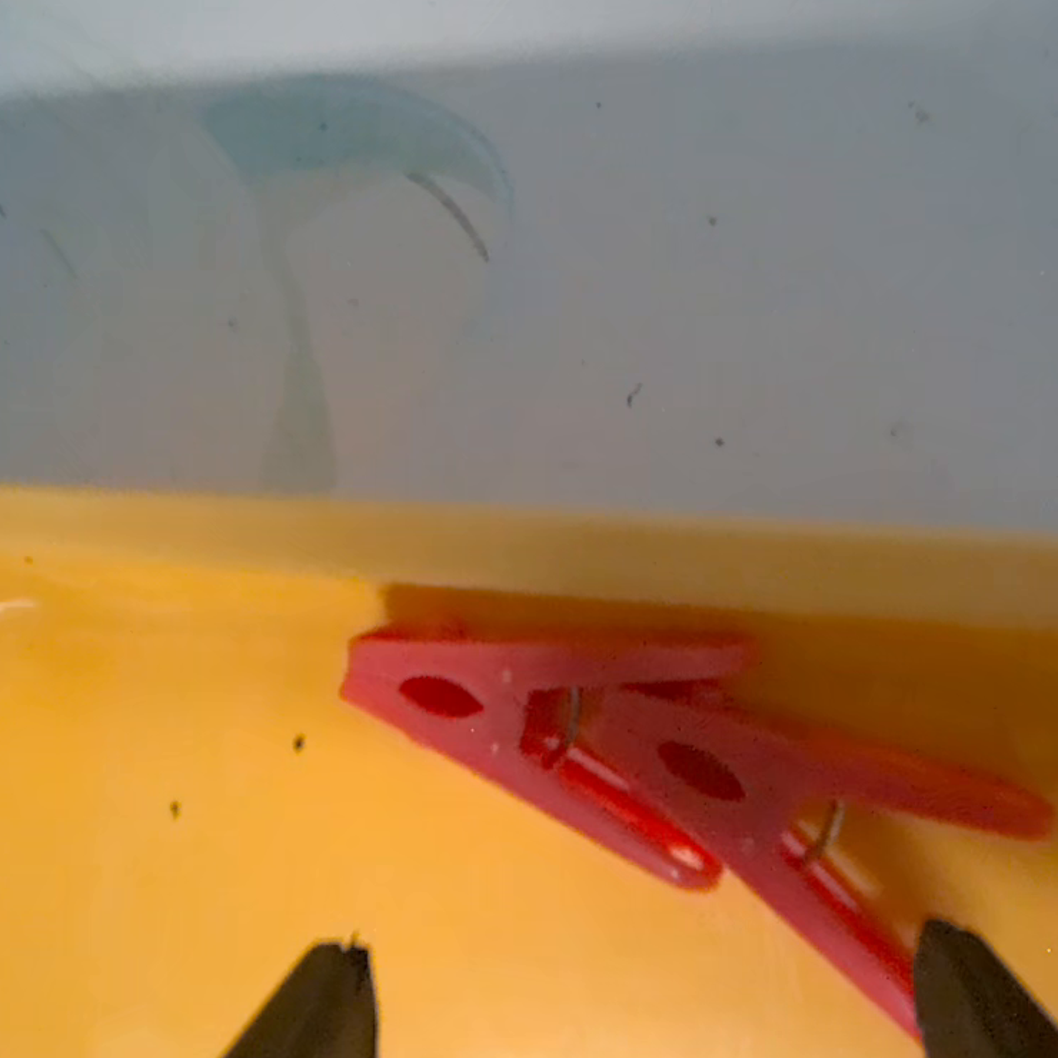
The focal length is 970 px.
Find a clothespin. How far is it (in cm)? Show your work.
Position in the image: (599, 727)
Edge pixels: (629, 858), (751, 653)
Size in the image = √((751 − 629)² + (858 − 653)²) = 239 px
Physical size ≈ 3.1 cm
Distance = focal length × physical size / size in the image = 970 × 3.1 / 239 = 12.6 cm
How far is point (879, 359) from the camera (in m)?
0.135
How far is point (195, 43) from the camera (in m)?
0.164
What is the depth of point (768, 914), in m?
0.131
